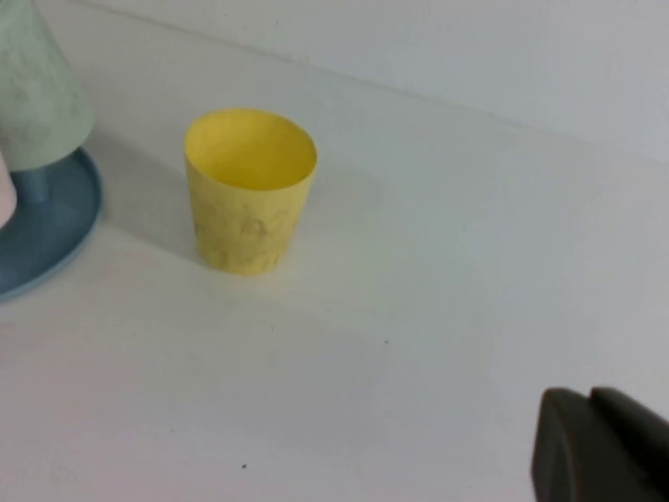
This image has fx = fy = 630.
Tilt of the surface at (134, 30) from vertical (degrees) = 90
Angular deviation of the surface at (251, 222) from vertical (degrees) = 9
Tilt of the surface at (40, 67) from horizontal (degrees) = 83
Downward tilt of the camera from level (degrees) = 46
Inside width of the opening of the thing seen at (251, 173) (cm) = 7.1
